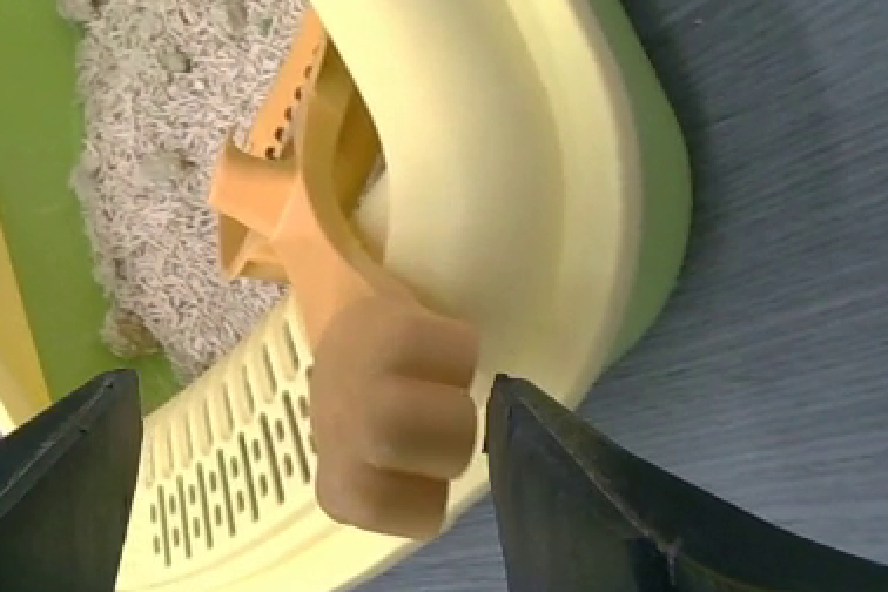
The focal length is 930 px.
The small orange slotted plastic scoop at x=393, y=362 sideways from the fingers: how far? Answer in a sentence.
The off-center distance of the small orange slotted plastic scoop at x=393, y=362 from the gripper centerline is 1.3cm to the right.
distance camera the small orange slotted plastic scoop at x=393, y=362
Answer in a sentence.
Relative to the camera, the small orange slotted plastic scoop at x=393, y=362 sits at a depth of 14.6cm.
